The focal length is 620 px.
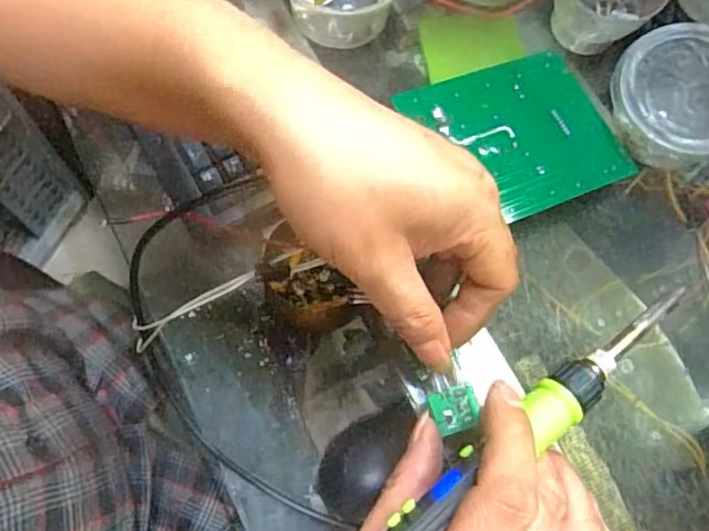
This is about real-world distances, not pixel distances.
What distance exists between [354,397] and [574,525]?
0.663 ft

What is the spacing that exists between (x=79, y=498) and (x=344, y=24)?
1.022 ft

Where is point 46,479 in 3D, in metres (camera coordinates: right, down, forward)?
(-0.158, 0.109, 0.314)

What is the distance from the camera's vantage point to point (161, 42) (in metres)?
0.251

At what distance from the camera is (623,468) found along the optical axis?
30.8 centimetres

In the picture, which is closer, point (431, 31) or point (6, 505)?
point (6, 505)

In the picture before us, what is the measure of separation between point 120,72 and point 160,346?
0.718 ft

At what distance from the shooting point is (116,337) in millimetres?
508

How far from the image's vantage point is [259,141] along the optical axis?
0.242 m

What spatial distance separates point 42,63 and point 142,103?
2.19 inches

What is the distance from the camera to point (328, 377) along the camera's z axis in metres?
0.442

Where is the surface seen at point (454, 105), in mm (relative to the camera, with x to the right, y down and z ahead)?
(56, -89, 347)

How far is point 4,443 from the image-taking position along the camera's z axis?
299mm

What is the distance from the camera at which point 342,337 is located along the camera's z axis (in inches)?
17.63

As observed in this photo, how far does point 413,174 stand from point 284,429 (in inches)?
9.70

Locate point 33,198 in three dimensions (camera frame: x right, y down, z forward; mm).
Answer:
(-582, -121, 1121)

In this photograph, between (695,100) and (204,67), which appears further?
(695,100)

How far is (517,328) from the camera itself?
33.0 cm

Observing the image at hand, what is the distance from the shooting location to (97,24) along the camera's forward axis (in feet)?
0.874

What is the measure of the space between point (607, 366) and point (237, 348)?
26.2 cm

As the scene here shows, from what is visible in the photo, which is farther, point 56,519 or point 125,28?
point 56,519

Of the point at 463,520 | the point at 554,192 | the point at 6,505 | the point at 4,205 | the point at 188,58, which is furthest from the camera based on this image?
the point at 4,205

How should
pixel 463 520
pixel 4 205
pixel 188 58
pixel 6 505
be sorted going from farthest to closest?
pixel 4 205
pixel 6 505
pixel 188 58
pixel 463 520
